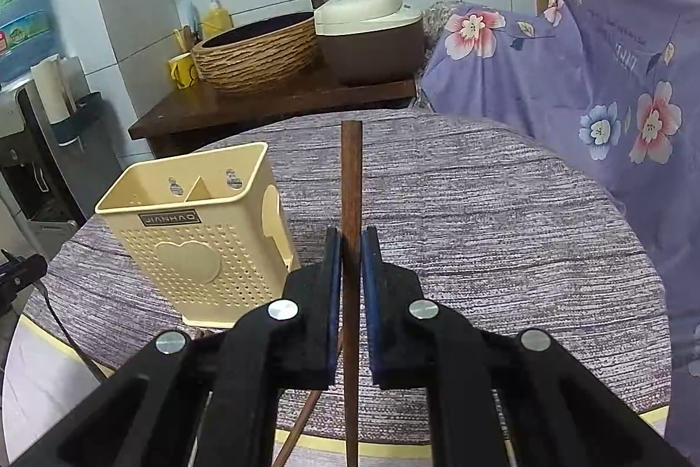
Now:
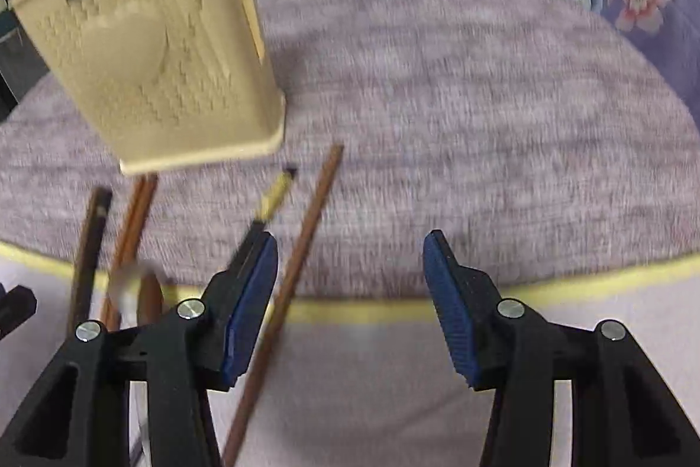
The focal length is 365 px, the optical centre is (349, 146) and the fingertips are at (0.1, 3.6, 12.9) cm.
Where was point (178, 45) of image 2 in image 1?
[228, 267]
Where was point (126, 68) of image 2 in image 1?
[189, 271]
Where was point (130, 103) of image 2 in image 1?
[192, 289]
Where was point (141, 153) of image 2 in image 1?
[199, 317]
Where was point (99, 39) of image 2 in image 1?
[168, 251]
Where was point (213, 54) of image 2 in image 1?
[253, 274]
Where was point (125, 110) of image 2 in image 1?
[188, 292]
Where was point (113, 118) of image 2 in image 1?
[178, 293]
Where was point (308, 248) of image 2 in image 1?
[318, 400]
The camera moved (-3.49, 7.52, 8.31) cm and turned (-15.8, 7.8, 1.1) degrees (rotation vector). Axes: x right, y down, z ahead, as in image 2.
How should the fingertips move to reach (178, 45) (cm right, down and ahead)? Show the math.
Match in image 1: (228, 267)
Lens distortion: too large to triangulate
Estimated depth ≈ 17.1 cm
Right of the camera ≈ -9.0 cm
Down from the camera ≈ -5.3 cm
From the fingertips = (right, down, depth) − fingertips = (-9.0, -5.3, 17.1) − (0.1, 3.6, 12.9) = (-9.1, -8.9, 4.2) cm
Is that point where the fingertips would close? no
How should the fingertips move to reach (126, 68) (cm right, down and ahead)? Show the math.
Match in image 1: (189, 271)
Lens distortion: too large to triangulate
Estimated depth ≈ 17.4 cm
Right of the camera ≈ -12.6 cm
Down from the camera ≈ -4.4 cm
From the fingertips = (right, down, depth) − fingertips = (-12.6, -4.4, 17.4) − (0.1, 3.6, 12.9) = (-12.7, -8.0, 4.5) cm
Is that point where the fingertips would close? no
